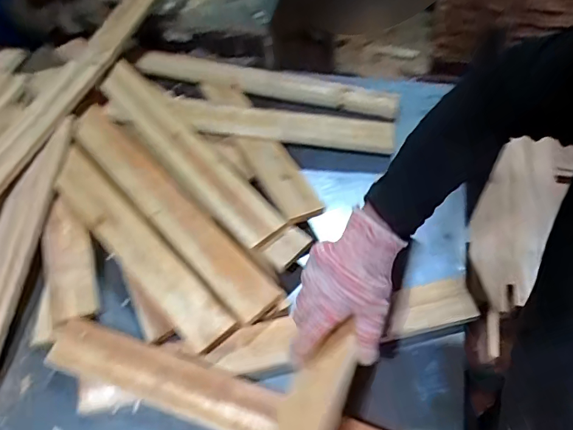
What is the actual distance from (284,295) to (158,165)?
28.4cm

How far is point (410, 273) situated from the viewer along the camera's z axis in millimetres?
659

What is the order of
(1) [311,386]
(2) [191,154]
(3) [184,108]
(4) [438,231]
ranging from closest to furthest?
(1) [311,386] < (4) [438,231] < (2) [191,154] < (3) [184,108]

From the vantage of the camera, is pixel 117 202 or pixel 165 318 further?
pixel 117 202

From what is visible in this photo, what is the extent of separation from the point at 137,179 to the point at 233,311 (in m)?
0.261

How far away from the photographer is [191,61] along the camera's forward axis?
0.950 meters

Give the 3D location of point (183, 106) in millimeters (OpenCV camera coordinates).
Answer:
(-191, -201, 841)

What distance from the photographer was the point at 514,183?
913 millimetres

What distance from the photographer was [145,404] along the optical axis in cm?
53.9

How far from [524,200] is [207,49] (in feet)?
2.409

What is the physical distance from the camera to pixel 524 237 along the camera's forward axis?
91.3 cm

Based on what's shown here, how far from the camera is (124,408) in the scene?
1.773ft

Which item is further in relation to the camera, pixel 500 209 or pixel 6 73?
pixel 500 209

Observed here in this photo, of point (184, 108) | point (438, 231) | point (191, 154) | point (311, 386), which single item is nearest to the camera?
point (311, 386)

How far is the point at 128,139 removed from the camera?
2.469 feet

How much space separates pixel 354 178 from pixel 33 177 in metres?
0.486

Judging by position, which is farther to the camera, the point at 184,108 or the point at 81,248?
the point at 184,108

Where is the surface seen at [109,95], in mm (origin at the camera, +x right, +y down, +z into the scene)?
(-308, -207, 791)

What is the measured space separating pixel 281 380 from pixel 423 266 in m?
0.265

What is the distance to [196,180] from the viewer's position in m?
0.685

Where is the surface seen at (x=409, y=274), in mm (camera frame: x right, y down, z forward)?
(178, 86, 660)

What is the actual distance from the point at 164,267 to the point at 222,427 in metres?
0.213

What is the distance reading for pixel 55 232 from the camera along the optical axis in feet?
2.201
